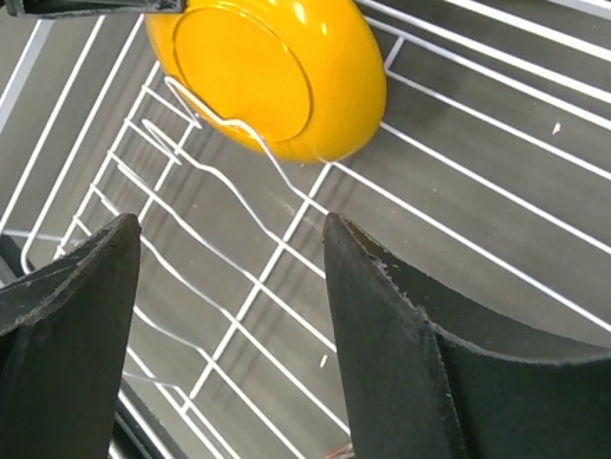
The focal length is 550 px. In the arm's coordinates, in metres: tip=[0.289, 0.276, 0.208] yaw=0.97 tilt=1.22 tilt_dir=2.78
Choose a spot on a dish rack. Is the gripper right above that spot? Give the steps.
Dish rack: pixel (520, 174)
Going straight down, the gripper lands at: (421, 266)
Error right in the image ≈ 0.057 m
Error up in the image ≈ 0.045 m
Image right, in the arm's axes = (cos(yaw), sin(yaw)) = (cos(0.97), sin(0.97)) = (0.565, 0.825)
Image up, in the arm's axes = (-sin(yaw), cos(yaw)) = (-0.825, 0.565)
Move = error right × image right + error up × image up = 0.057 × (0.565, 0.825) + 0.045 × (-0.825, 0.565) = (-0.005, 0.072) m
New position = tip + move = (0.289, 0.276) + (-0.005, 0.072) = (0.284, 0.348) m
Length of the move = √((-0.005)² + 0.072²) = 0.072 m
Lined up (within 0.02 m)? 0.072 ≥ 0.02, so no
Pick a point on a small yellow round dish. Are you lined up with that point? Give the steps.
Small yellow round dish: pixel (270, 43)
Going straight down, the gripper lands at: (421, 266)
Error right in the image ≈ -0.035 m
Error up in the image ≈ 0.100 m
Image right, in the arm's axes = (cos(yaw), sin(yaw)) = (cos(0.97), sin(0.97)) = (0.565, 0.825)
Image up, in the arm's axes = (-sin(yaw), cos(yaw)) = (-0.825, 0.565)
Move = error right × image right + error up × image up = -0.035 × (0.565, 0.825) + 0.100 × (-0.825, 0.565) = (-0.102, 0.028) m
New position = tip + move = (0.289, 0.276) + (-0.102, 0.028) = (0.187, 0.304) m
Length of the move = √((-0.102)² + 0.028²) = 0.106 m
Lined up (within 0.02 m)? 0.106 ≥ 0.02, so no
